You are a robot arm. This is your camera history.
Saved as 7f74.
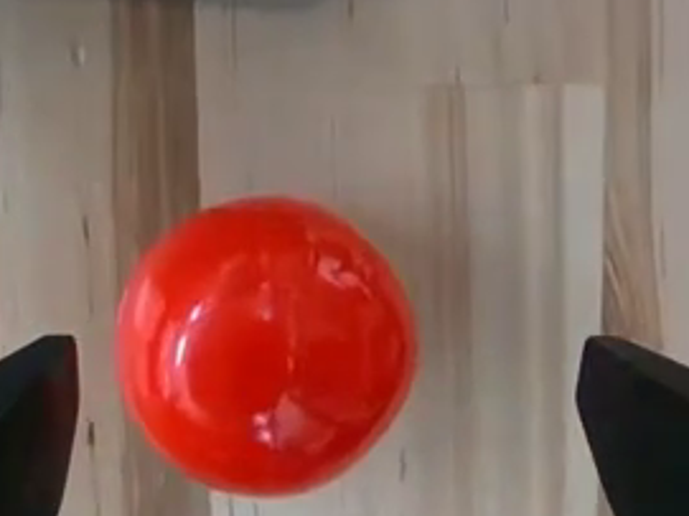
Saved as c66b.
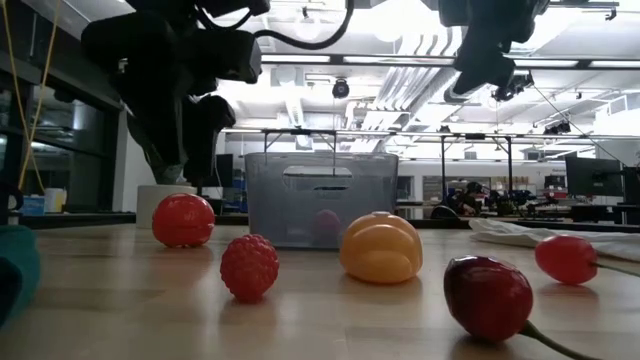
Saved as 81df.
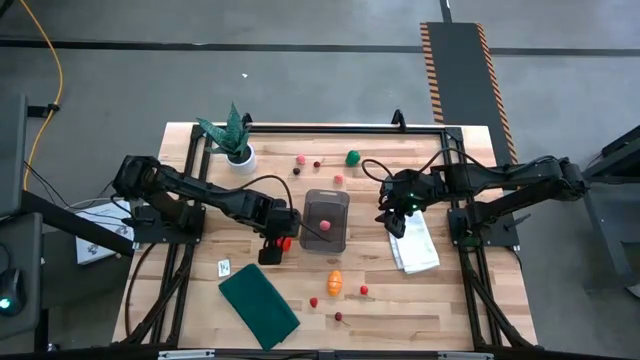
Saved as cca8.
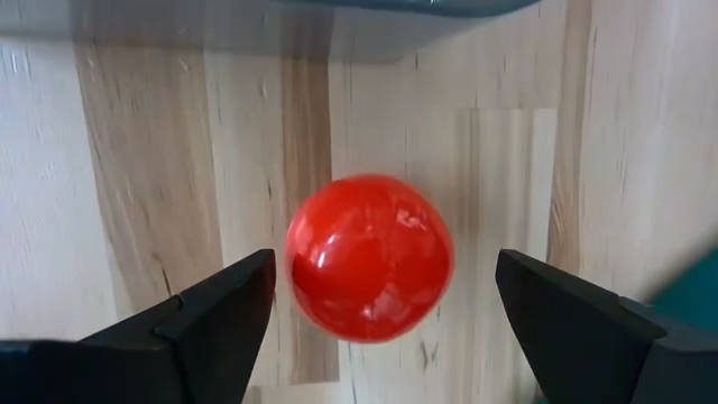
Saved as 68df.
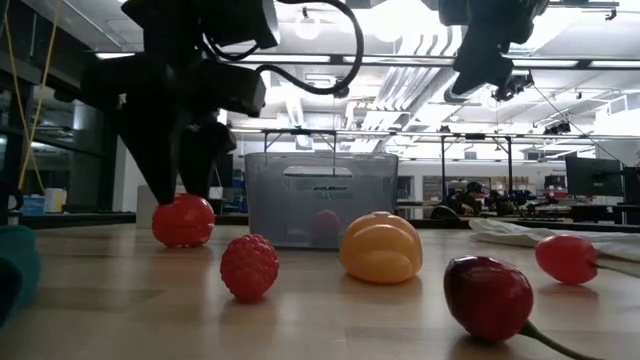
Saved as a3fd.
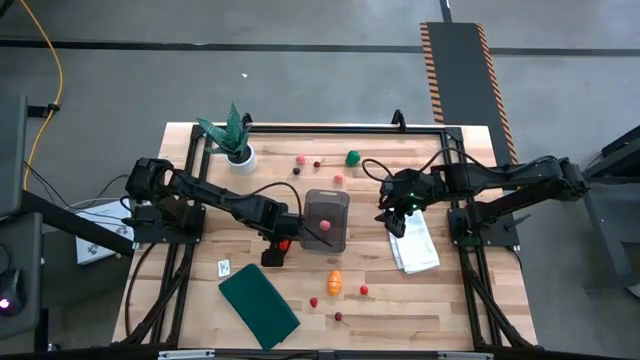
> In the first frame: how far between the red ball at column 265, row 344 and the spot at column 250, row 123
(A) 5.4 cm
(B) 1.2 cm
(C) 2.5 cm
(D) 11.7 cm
(A)
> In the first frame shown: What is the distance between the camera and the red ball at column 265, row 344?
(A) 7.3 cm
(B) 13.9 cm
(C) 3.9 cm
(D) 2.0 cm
(B)
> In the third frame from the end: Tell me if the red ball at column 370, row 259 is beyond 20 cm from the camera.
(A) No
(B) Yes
(A)
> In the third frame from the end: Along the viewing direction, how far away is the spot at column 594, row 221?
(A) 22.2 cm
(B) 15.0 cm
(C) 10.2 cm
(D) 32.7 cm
(B)
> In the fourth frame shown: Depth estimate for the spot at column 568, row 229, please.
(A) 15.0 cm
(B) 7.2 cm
(A)
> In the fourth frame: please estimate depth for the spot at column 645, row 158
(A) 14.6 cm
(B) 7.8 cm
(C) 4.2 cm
(A)
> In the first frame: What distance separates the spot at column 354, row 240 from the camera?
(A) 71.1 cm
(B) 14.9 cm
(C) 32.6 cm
(B)
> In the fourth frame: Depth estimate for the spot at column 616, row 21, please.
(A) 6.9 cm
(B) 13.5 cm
(B)
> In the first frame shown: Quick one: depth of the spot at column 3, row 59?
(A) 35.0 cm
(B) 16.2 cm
(B)
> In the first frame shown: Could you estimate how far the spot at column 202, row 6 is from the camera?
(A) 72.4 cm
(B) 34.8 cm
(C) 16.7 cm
(C)
